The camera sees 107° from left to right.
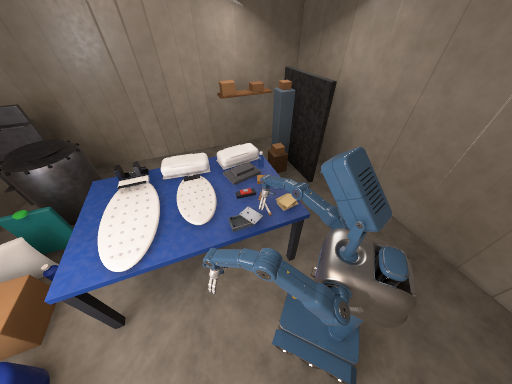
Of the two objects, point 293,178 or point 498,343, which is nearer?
point 498,343

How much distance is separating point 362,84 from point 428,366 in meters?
2.904

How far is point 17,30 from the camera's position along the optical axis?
2209mm

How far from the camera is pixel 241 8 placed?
2811mm

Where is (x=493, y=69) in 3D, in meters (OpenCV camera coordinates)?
(1.802, -0.930, 1.438)

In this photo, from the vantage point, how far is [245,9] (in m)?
2.834

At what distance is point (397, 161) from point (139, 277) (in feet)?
10.455

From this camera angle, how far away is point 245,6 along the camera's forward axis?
2.813 meters

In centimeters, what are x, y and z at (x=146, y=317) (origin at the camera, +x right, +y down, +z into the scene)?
(-97.5, 111.8, 168.7)

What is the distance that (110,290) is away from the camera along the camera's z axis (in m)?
1.862

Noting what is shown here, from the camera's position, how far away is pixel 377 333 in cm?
158.3

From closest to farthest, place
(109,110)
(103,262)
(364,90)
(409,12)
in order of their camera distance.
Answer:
(103,262)
(409,12)
(364,90)
(109,110)

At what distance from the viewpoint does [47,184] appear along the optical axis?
206.0 cm

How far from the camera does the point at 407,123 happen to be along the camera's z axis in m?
2.083

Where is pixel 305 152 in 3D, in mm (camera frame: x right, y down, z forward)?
(769, -614, 2944)

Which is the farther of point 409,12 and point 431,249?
point 431,249

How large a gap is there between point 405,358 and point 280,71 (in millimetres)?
4189

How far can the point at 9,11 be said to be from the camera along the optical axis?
6.929 feet

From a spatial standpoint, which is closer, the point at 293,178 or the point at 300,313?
the point at 300,313

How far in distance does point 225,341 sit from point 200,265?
741 millimetres

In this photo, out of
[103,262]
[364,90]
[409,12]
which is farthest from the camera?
[364,90]

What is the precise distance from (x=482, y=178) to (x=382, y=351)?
1.687 meters

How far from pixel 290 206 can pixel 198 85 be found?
281.6cm
